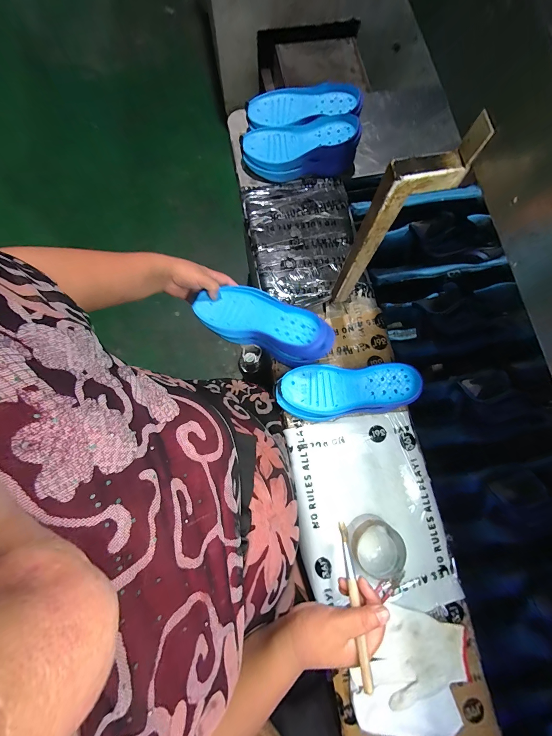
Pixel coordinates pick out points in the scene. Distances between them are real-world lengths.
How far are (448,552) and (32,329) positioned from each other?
677mm

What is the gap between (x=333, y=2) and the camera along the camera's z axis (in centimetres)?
112.3

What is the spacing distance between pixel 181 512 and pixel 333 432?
1.254 ft

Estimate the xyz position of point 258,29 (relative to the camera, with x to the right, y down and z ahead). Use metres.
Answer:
(-0.070, -1.345, 1.160)

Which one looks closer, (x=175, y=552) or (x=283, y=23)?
(x=175, y=552)

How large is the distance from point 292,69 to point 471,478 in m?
1.491

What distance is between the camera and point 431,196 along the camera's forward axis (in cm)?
72.0

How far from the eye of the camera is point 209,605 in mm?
225

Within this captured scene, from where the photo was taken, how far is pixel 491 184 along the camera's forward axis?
0.332 metres

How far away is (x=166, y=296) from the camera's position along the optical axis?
137.3 centimetres

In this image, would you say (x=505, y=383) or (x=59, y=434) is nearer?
(x=59, y=434)

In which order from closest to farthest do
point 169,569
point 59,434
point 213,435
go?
1. point 59,434
2. point 169,569
3. point 213,435

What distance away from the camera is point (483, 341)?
0.638 m

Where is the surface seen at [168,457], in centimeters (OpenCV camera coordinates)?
(-8.5, 7.1, 23.1)

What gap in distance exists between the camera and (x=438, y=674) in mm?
477

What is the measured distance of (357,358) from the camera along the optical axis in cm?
59.5

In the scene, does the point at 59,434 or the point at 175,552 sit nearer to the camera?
the point at 59,434

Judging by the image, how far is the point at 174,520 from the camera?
8.44 inches

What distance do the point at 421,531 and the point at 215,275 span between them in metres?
0.609

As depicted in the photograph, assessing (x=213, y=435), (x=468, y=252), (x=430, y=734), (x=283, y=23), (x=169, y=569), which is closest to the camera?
(x=169, y=569)

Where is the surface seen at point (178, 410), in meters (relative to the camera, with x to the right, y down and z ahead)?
(-0.086, 0.038, 0.259)

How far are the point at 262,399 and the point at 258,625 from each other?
34.4 centimetres

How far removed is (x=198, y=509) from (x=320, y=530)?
0.368 m
